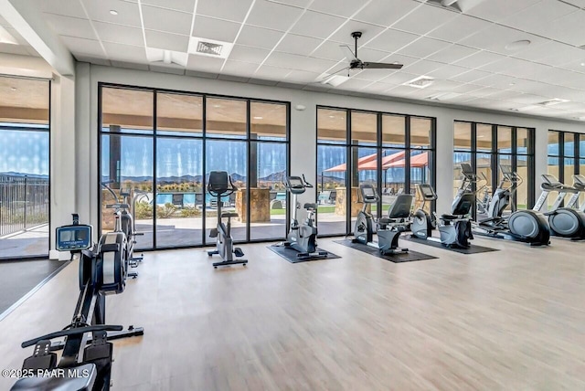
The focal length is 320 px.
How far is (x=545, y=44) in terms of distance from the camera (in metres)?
5.31

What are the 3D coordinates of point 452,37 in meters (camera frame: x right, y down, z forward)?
(2.53, -2.49, 5.12)

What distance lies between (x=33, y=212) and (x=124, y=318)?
15.5 feet

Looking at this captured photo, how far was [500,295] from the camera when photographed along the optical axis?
3.96m

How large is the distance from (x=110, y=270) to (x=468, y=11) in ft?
16.7

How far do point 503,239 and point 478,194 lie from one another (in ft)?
11.5

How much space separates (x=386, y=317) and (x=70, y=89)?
642cm

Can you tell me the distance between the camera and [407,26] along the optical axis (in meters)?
4.76

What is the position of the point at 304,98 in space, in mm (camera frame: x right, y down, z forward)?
(303, -2386, 7965)

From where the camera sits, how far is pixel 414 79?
7172 millimetres

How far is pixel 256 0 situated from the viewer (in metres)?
4.09

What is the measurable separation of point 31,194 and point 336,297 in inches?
243

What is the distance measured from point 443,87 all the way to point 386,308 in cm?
627

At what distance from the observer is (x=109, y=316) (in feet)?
10.9

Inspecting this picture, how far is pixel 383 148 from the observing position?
898 centimetres

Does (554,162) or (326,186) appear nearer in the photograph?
(326,186)

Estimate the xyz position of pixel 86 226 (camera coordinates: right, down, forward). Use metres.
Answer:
(-1.29, 0.19, 2.04)

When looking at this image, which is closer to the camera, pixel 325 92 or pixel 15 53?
pixel 15 53

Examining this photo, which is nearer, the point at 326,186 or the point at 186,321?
the point at 186,321

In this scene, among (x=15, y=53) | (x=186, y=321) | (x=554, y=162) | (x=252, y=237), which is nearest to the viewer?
(x=186, y=321)

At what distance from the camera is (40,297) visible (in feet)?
13.1

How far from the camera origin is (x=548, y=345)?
2717 mm

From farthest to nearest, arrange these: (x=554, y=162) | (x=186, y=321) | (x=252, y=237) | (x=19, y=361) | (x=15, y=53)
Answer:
(x=554, y=162), (x=252, y=237), (x=15, y=53), (x=186, y=321), (x=19, y=361)
